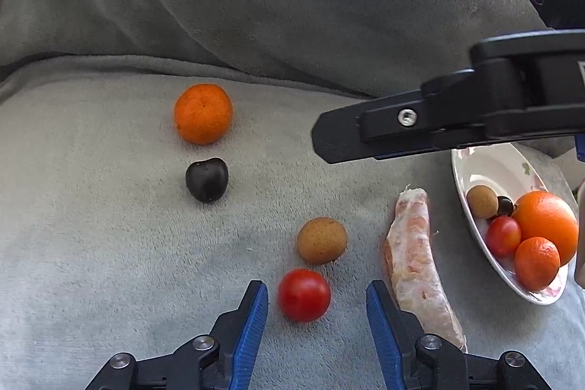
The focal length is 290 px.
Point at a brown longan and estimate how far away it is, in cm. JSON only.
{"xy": [322, 241], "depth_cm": 14.2}
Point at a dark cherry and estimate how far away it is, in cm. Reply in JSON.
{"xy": [207, 180], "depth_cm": 14.4}
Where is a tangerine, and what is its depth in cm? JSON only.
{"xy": [202, 114], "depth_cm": 14.9}
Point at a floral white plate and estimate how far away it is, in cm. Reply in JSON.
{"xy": [492, 169], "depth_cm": 25.8}
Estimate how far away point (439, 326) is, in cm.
14.3
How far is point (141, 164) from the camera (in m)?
0.147
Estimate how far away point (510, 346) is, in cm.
17.3
